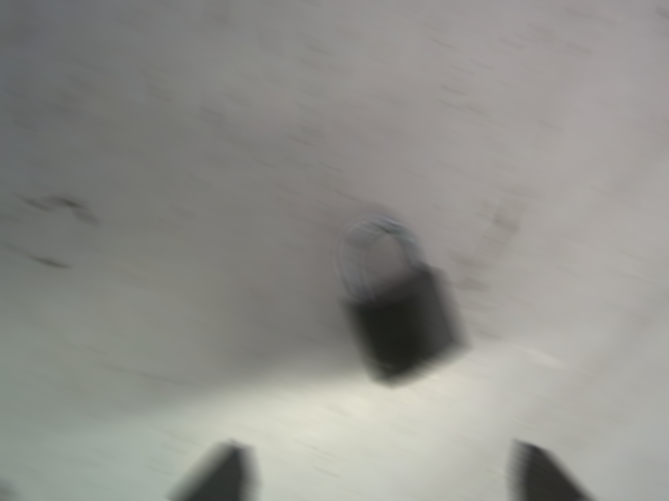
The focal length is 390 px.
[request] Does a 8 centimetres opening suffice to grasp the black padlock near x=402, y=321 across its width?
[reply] yes
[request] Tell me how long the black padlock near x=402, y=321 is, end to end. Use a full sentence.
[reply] The physical length of the black padlock near x=402, y=321 comes to roughly 5.1 centimetres.
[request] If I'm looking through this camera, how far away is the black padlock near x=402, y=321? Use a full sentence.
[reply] The camera sees the black padlock near x=402, y=321 at a depth of 12.6 centimetres.
